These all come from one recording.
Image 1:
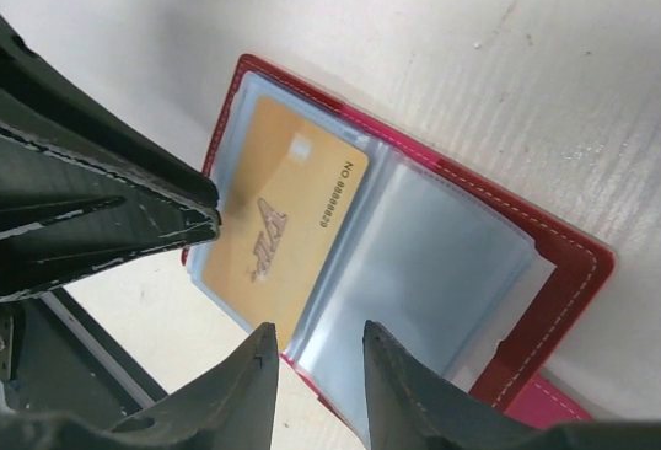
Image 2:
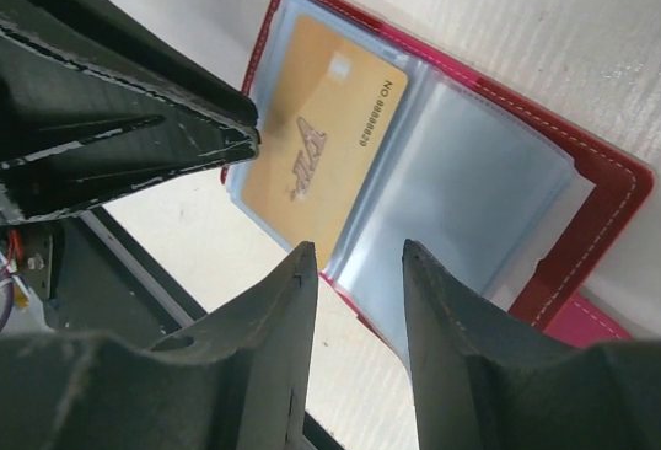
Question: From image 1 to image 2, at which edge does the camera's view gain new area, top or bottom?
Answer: Bottom

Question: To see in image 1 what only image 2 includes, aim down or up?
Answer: Down

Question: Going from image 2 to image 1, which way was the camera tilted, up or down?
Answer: Up

